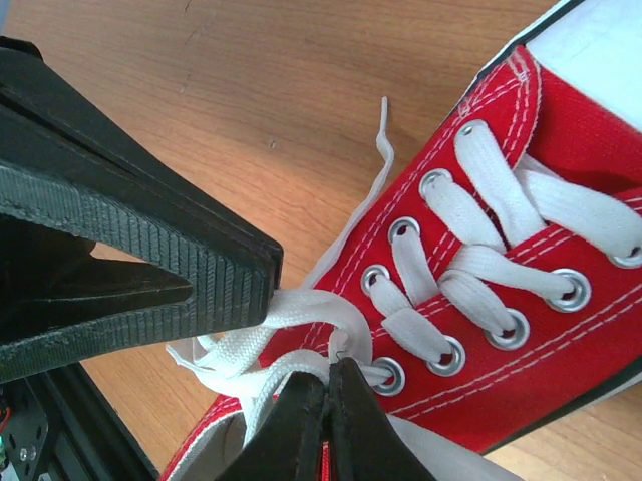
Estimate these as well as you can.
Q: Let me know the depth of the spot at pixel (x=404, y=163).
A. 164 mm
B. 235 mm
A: A
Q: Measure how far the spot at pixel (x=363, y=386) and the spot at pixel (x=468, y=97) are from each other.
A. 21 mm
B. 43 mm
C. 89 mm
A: C
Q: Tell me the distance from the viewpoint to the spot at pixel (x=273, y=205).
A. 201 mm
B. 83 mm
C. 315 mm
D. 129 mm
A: A
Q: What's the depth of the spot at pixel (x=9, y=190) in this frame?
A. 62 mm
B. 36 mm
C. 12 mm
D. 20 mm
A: A
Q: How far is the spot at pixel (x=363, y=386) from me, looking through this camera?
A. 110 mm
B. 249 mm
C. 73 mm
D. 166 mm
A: C
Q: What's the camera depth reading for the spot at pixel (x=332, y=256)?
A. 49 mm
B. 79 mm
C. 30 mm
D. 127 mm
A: D
